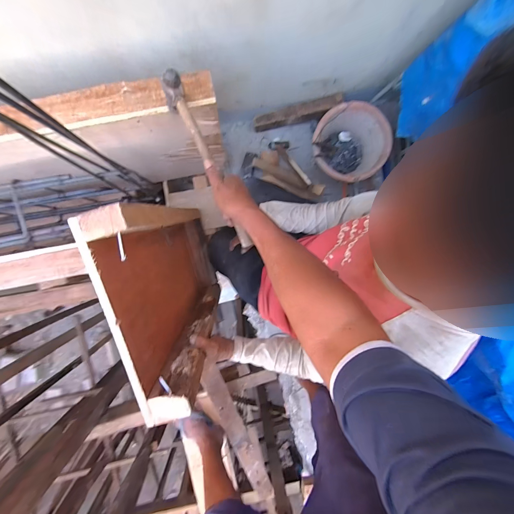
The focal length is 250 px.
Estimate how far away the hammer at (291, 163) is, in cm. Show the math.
Opposite edges: (271, 141), (312, 183)
Actual size across the line of sight ≈ 20.8 cm
Apparent size = √((312 − 271)² + (183 − 141)²) = 59 px
Depth = focal length × actual size / apparent size = 250 × 20.8 / 59 = 88.1 cm
